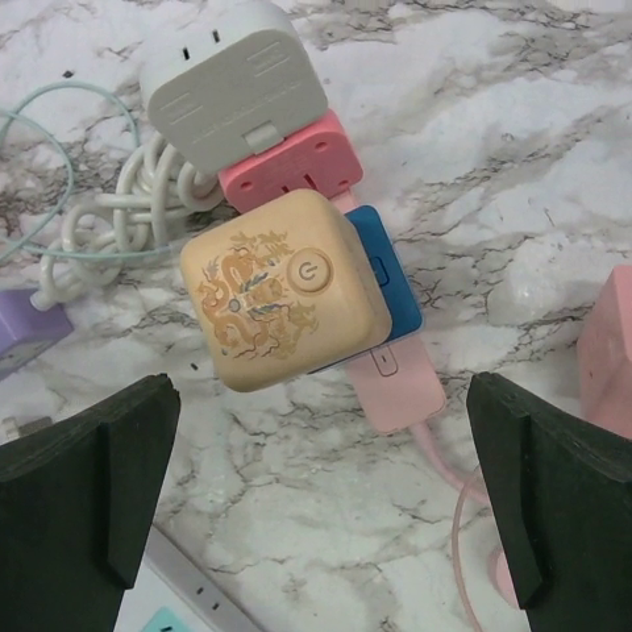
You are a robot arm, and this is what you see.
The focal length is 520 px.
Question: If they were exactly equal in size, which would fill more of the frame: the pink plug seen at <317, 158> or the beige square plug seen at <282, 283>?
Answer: The beige square plug

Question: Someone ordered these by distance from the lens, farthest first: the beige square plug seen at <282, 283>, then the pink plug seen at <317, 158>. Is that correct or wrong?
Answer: Wrong

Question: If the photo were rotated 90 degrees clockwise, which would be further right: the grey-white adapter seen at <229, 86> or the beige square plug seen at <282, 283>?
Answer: The grey-white adapter

